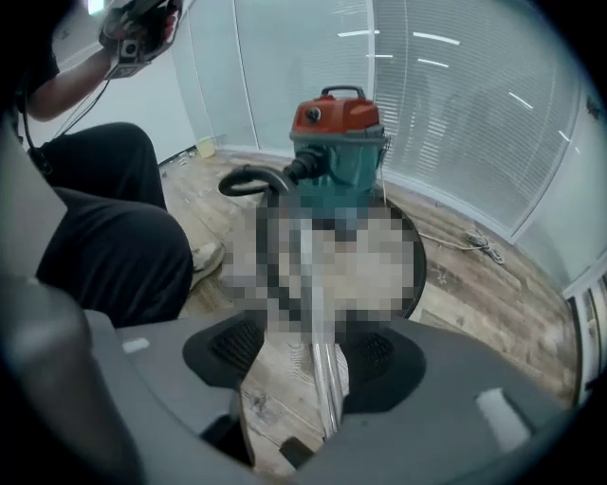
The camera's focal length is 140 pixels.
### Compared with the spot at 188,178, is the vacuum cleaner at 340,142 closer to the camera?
Yes

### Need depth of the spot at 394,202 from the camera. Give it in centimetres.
The spot at 394,202 sits about 62.6 cm away.

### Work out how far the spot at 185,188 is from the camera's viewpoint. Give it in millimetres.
Maybe 1006 mm.

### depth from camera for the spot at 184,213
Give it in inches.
I'd estimate 28.7 in.

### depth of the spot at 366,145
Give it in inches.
Around 12.3 in.

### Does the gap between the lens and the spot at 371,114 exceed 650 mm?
No

